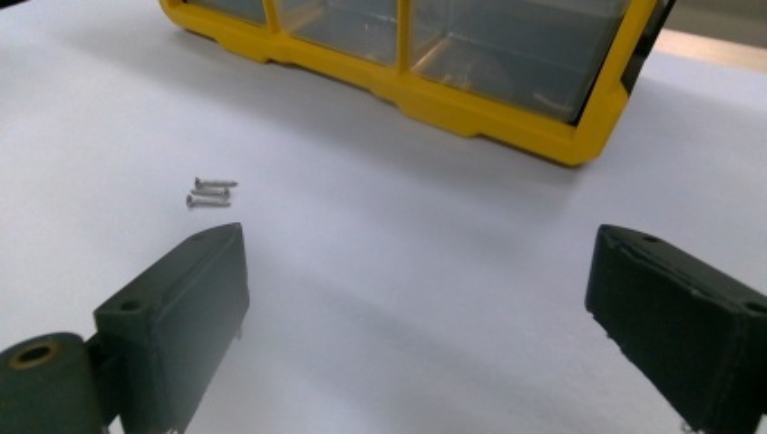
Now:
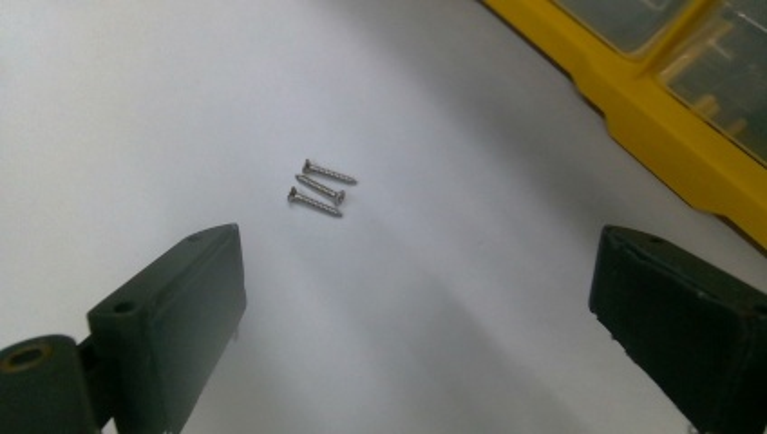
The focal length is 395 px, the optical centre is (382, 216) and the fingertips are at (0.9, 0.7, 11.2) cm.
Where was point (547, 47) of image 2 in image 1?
[347, 77]
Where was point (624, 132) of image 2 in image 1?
[411, 109]
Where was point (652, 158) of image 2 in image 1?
[433, 118]
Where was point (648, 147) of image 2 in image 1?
[428, 112]
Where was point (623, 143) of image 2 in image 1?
[414, 117]
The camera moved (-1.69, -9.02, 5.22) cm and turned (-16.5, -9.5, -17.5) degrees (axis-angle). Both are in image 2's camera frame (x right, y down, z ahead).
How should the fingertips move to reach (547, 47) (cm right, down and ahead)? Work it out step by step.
Match in image 1: (347, 77)
Lens distortion: small
Corrected for the turn = (347, 77) rotated by (16.5, 9.5, 17.5) degrees = (482, -64)
Disparity in y = -64 - 47 = -111 px
Pixels from centre = -64 - 216 = -280 px
Depth = (focal length * move down - pixels from centre * move ahead) / disparity = (395 * (-9.02) - (-280) * 5.22) / (-111) = (-3562.9 - (-1461.6)) / (-111) = -2101.3 / (-111) = 18.9 cm
Right of the camera = (x - centre x) * depth / focal length = (547 - 382) * 18.9 / 395 = 7.9 cm
Down from the camera = (y - centre y) * depth / focal length = (47 - 216) * 18.9 / 395 = -8.1 cm
From the fingertips = (right, down, depth) - fingertips = (7.9, -8.1, 18.9) - (0.9, 0.7, 11.2) = (7.0, -8.8, 7.7) cm
Between the fingers? no
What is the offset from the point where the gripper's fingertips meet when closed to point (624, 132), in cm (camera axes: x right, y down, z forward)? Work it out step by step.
Match in image 1: (411, 109)
Lens distortion: small
Corrected for the turn = (411, 109) rotated by (16.5, 9.5, 17.5) degrees = (542, -5)
Disparity in y = -5 - 132 = -137 px
Pixels from centre = -5 - 216 = -221 px
Depth = (focal length * move down - pixels from centre * move ahead) / disparity = (395 * (-9.02) - (-221) * 5.22) / (-137) = (-3562.9 - (-1153.62)) / (-137) = -2409.28 / (-137) = 17.6 cm
Right of the camera = (x - centre x) * depth / focal length = (624 - 382) * 17.6 / 395 = 10.8 cm
Down from the camera = (y - centre y) * depth / focal length = (132 - 216) * 17.6 / 395 = -3.7 cm
From the fingertips = (right, down, depth) - fingertips = (10.8, -3.7, 17.6) - (0.9, 0.7, 11.2) = (9.9, -4.4, 6.4) cm
Between the fingers? no
